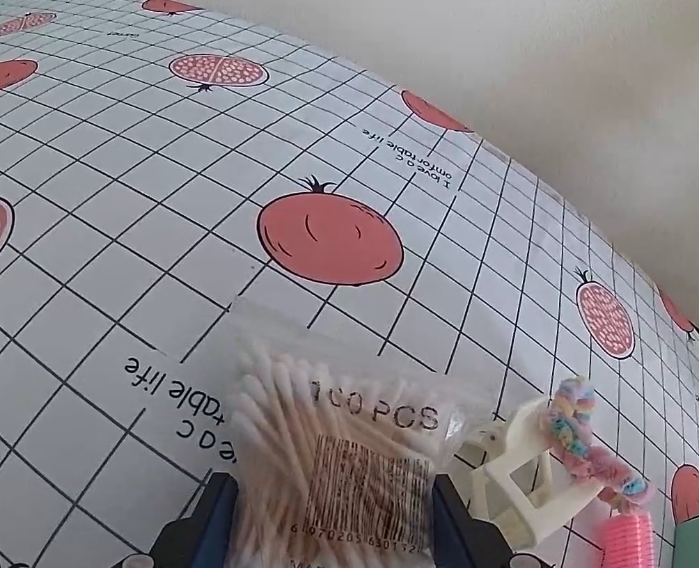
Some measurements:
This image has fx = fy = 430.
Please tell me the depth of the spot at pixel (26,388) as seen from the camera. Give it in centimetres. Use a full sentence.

The range from the camera to the spot at pixel (26,388) is 11.0 centimetres.

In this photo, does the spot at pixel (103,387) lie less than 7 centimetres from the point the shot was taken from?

No.

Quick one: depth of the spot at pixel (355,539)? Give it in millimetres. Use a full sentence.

Looking through the camera, the spot at pixel (355,539) is about 91 millimetres away.

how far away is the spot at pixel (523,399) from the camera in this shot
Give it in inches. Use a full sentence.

The spot at pixel (523,399) is at a depth of 7.3 inches.

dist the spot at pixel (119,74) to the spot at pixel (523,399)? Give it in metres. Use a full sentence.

The actual distance between the spot at pixel (119,74) and the spot at pixel (523,399) is close to 0.317 metres.

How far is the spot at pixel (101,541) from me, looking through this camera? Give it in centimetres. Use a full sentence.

Measured from the camera, the spot at pixel (101,541) is 9.2 centimetres away.

